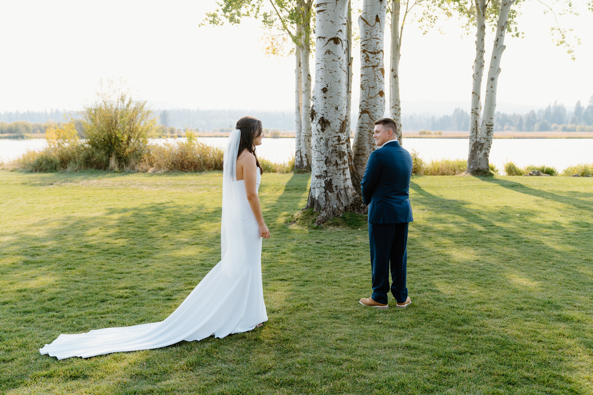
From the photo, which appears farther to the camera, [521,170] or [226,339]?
[521,170]

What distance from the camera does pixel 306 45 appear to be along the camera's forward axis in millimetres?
18734

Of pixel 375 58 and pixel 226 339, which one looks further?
pixel 375 58

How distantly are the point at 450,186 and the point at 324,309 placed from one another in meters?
12.0

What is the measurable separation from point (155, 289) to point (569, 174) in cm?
2090

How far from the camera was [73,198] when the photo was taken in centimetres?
1286

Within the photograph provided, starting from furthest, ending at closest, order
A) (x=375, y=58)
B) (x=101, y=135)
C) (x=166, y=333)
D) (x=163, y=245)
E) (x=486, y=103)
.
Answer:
(x=101, y=135) > (x=486, y=103) > (x=375, y=58) > (x=163, y=245) > (x=166, y=333)

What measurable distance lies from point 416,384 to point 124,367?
97.1 inches

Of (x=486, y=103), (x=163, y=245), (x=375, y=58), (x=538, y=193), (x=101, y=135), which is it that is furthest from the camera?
(x=101, y=135)

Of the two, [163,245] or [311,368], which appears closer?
[311,368]

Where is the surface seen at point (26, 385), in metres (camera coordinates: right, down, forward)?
(-2.15, 1.51, 3.01)

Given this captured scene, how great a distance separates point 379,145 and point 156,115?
21214 millimetres

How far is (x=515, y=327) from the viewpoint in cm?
396

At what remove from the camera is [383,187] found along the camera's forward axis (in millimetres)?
4277

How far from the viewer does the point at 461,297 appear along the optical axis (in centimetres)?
480

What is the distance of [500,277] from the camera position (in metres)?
5.50

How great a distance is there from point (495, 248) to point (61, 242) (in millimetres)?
8454

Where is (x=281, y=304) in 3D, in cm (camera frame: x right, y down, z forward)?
(-19, 134, 469)

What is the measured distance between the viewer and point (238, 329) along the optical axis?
3.94 m

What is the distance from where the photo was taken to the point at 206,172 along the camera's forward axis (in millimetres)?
20234

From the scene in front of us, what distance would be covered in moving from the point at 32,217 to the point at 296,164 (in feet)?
40.9

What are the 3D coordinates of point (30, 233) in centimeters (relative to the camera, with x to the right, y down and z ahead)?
(-584, 79, 827)

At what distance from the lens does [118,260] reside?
6.55 m
